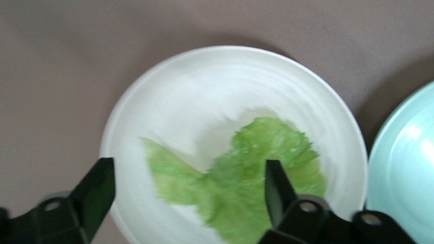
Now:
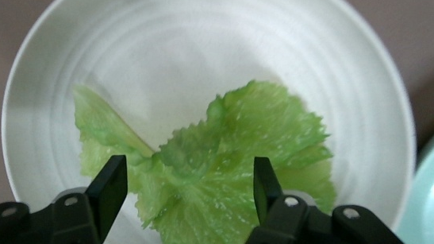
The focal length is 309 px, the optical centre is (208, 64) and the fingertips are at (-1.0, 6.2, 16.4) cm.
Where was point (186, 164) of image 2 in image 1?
[225, 178]
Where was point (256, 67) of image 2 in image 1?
[257, 107]
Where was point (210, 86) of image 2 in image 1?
[230, 124]
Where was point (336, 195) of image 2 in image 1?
[326, 181]
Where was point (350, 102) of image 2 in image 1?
[321, 119]
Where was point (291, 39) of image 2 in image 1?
[276, 86]
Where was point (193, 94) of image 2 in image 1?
[220, 132]
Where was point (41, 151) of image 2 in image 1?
[124, 187]
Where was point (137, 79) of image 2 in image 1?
[182, 129]
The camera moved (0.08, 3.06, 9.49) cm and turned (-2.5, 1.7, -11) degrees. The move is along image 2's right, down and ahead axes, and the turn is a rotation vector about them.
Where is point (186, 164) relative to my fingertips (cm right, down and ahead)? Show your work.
In image 1: (225, 178)
Lens distortion: small
With the camera's turn undone = (225, 178) rotated by (2.5, -1.7, 11) degrees = (195, 163)
Parallax in x = 195 - 186 = 9 px, too small to triangulate
Estimated depth ~ 16.5 cm
Right of the camera = (x - centre x) * depth / focal length = (186 - 208) * 16.5 / 309 = -1.2 cm
Down from the camera = (y - centre y) * depth / focal length = (164 - 64) * 16.5 / 309 = 5.3 cm
From the fingertips = (right, down, depth) - fingertips = (-1.2, 5.3, 16.5) - (-1.0, 6.2, 16.4) = (-0.2, -0.9, 0.1) cm
Between the fingers? yes
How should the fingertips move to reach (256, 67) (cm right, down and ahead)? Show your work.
In image 1: (257, 107)
Lens distortion: small
With the camera's turn undone = (257, 107) rotated by (2.5, -1.7, 11) degrees = (240, 101)
Parallax in y = 101 - 67 = 34 px
Pixels from centre = 101 - 64 = 37 px
Depth = (focal length * move down - pixels from centre * move ahead) / parallax = (309 * 3.06 - 37 * 9.49) / 34 = (945.54 - 351.13) / 34 = 594.41 / 34 = 17.5 cm
Right of the camera = (x - centre x) * depth / focal length = (256 - 208) * 17.5 / 309 = 2.7 cm
Down from the camera = (y - centre y) * depth / focal length = (67 - 64) * 17.5 / 309 = 0.2 cm
From the fingertips = (right, down, depth) - fingertips = (2.7, 0.2, 17.5) - (-1.0, 6.2, 16.4) = (3.7, -6.0, 1.1) cm
Between the fingers? no
